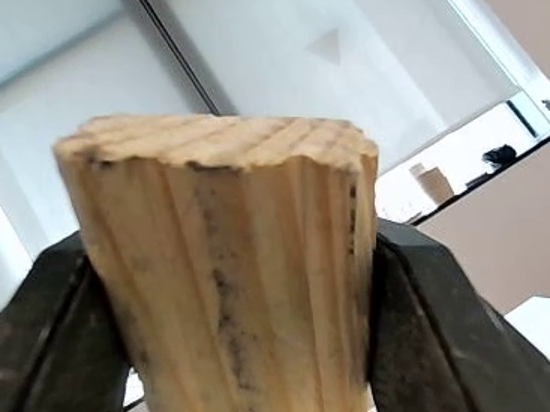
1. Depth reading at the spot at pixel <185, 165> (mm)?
59 mm
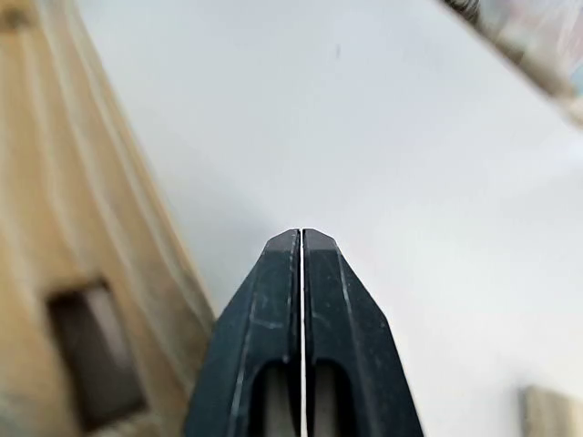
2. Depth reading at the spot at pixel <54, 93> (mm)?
117 mm
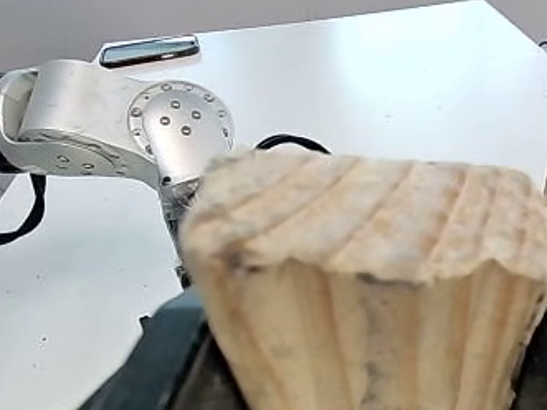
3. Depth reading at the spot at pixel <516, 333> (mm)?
63 mm
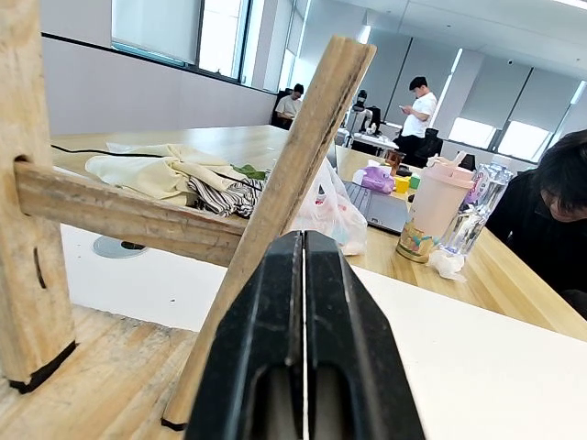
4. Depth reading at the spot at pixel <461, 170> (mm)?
465 mm
